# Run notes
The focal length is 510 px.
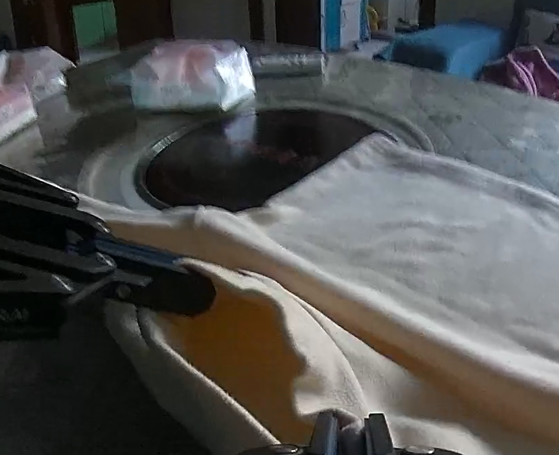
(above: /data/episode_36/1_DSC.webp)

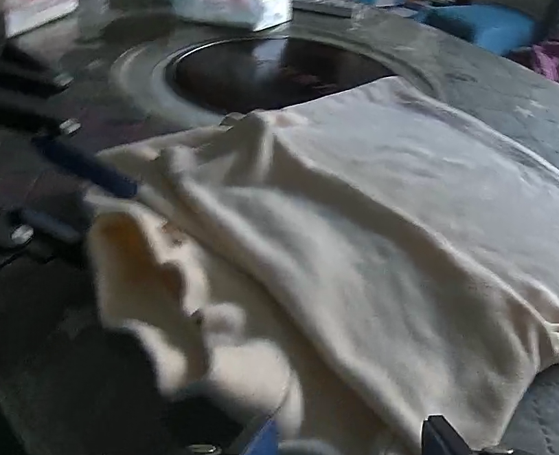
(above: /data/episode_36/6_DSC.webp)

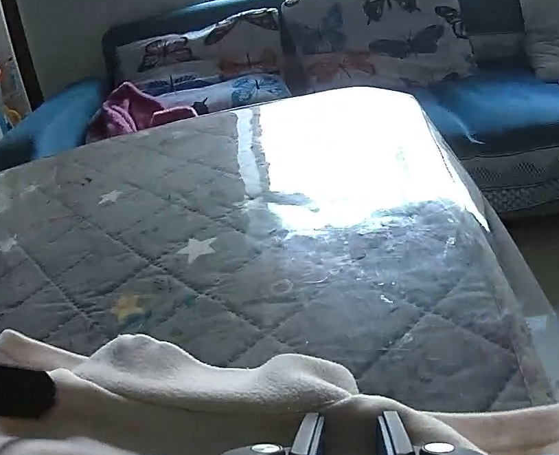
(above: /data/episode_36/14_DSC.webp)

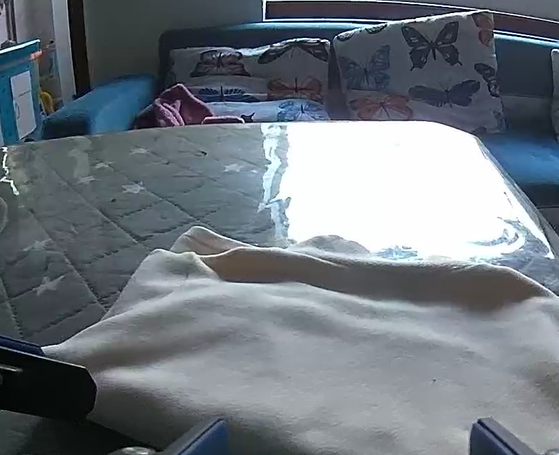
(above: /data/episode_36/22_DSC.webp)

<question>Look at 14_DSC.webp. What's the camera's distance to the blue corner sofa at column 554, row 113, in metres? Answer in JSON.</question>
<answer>{"result_m": 1.287}</answer>
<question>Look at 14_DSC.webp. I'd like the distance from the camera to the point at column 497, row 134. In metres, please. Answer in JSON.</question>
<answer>{"result_m": 1.267}</answer>
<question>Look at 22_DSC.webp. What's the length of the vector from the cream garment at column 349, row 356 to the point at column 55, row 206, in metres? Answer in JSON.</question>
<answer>{"result_m": 0.359}</answer>
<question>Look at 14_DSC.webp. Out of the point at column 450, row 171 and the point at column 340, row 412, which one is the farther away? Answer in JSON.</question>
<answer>{"result": "point at column 450, row 171"}</answer>
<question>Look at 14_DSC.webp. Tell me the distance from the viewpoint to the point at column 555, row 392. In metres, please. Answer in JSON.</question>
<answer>{"result_m": 0.173}</answer>
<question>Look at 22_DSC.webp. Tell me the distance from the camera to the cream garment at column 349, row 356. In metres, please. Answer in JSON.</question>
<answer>{"result_m": 0.216}</answer>
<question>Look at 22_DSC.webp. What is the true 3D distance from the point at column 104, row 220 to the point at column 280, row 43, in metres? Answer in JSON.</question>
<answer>{"result_m": 1.605}</answer>
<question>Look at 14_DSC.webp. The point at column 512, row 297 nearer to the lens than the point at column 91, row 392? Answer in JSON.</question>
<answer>{"result": false}</answer>
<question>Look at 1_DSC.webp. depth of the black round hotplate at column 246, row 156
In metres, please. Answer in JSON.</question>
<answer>{"result_m": 0.466}</answer>
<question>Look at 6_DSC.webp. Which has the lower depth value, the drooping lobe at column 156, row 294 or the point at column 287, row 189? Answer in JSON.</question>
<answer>{"result": "drooping lobe at column 156, row 294"}</answer>
